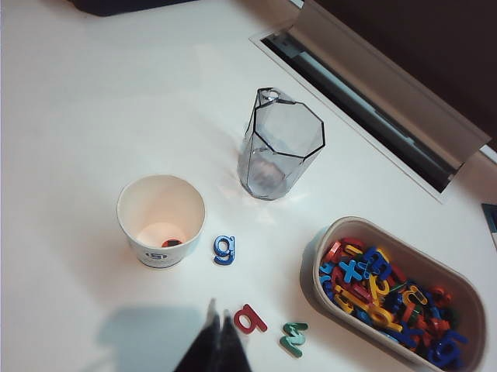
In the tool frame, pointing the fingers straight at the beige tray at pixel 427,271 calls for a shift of 20 centimeters to the right and 21 centimeters down.
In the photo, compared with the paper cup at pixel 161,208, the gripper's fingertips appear lower.
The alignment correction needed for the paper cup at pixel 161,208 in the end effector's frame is 9 centimeters to the left and 12 centimeters down.
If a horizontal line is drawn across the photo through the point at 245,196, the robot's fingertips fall below it.
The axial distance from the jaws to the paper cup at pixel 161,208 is 23 centimeters.
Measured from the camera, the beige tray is 39 centimeters away.
